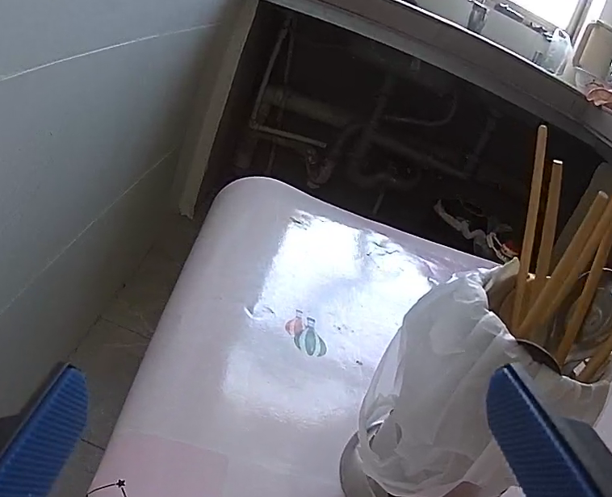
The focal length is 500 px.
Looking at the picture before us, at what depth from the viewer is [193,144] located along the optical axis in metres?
1.293

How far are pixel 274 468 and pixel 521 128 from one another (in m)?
1.455

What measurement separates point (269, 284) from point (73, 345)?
1.888 feet

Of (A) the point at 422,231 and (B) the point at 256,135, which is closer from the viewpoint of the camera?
(A) the point at 422,231

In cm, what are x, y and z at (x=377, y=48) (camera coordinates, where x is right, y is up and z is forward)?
(19.2, 52.4, 122.3)

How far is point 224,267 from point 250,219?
0.112 meters

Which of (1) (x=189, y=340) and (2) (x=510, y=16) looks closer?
(1) (x=189, y=340)

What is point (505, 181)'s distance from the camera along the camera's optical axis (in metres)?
1.584

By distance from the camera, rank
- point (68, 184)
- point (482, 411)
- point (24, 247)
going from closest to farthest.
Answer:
point (482, 411) < point (24, 247) < point (68, 184)

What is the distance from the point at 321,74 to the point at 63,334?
1.244 meters

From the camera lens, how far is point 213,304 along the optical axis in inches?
16.74

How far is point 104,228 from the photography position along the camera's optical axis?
82.6 cm

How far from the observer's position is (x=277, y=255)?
1.729 feet

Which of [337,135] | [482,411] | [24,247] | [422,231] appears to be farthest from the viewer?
[337,135]

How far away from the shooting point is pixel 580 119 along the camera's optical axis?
3.713ft

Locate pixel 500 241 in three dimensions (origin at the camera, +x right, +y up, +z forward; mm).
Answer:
(521, 16, 1264)

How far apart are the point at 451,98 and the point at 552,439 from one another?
4.934 feet

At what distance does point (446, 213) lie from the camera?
4.691ft

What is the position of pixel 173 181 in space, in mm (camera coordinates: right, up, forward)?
(-343, 173, 1255)

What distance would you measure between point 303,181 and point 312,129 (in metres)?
0.189

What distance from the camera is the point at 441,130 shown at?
151.5 cm

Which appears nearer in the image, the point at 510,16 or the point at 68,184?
the point at 68,184

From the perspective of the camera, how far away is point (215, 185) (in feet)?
5.285
